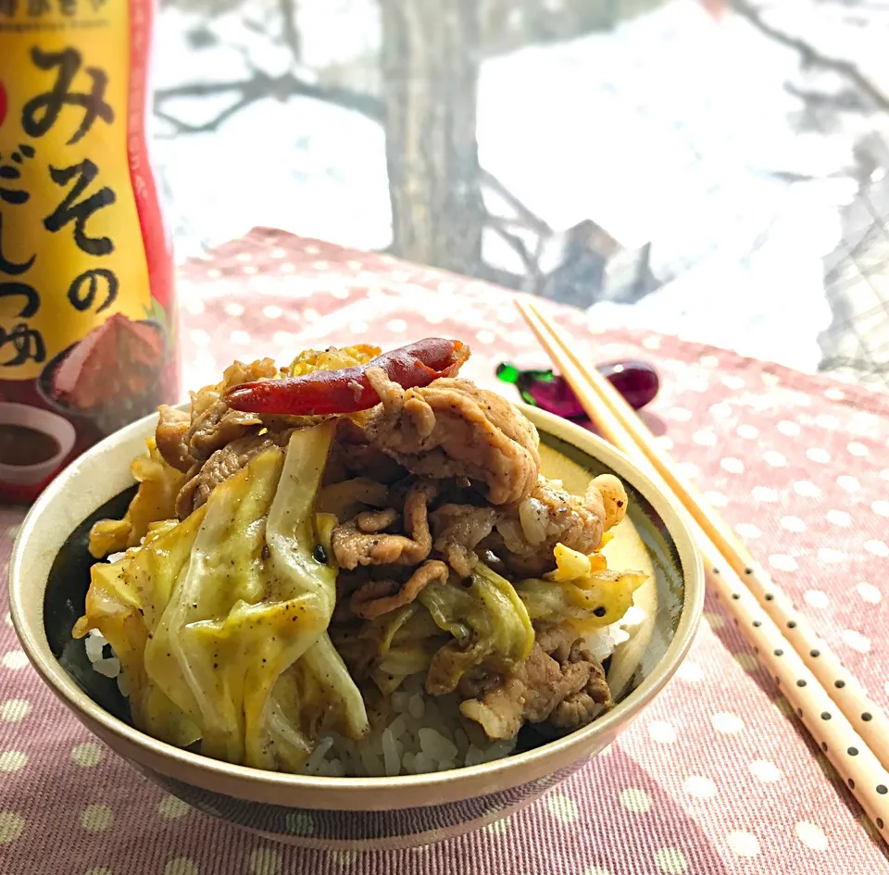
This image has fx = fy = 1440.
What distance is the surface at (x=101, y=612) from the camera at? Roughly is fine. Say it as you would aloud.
twenty-eight centimetres
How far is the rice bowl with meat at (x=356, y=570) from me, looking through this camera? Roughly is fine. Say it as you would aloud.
twenty-eight centimetres
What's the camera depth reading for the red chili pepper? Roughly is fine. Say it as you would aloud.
twenty-eight centimetres
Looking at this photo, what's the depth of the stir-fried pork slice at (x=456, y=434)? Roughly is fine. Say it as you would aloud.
twenty-eight centimetres
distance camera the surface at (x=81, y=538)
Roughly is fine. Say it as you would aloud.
thirty-one centimetres
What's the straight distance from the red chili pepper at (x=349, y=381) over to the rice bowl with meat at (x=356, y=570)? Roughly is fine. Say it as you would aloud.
four centimetres
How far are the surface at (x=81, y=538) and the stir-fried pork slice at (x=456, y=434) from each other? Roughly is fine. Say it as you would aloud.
nine centimetres
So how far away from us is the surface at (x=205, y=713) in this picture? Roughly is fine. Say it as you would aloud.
twenty-six centimetres
